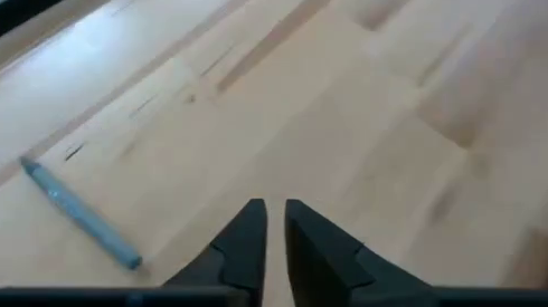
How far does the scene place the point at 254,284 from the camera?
0.198 feet

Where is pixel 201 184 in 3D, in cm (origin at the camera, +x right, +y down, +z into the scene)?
(-4.0, 1.7, 19.6)

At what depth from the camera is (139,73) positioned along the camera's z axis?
0.23 meters

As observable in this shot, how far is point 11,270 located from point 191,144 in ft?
0.36

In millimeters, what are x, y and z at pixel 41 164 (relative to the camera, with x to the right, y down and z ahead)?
(-129, 6, 191)

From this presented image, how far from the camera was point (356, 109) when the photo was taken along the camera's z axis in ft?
0.76

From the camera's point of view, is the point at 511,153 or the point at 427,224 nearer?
the point at 427,224

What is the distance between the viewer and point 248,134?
0.21m

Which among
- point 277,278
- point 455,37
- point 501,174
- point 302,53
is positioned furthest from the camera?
point 455,37

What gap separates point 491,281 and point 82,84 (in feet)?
0.84

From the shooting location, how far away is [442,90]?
0.24 m

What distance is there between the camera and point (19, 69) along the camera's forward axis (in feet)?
0.72

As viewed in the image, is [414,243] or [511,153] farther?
[511,153]

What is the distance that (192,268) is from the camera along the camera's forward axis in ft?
0.21

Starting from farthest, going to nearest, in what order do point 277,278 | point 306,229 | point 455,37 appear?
point 455,37 → point 277,278 → point 306,229

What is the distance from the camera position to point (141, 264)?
0.17 metres

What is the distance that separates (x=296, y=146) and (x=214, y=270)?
0.507 ft

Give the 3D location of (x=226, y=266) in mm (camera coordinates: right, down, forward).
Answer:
(-9, 20, 65)

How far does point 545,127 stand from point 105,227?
0.27m

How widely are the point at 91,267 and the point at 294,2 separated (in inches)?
8.80

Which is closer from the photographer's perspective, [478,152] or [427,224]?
[427,224]

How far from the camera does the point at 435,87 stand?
246mm

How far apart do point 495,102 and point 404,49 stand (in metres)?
0.07
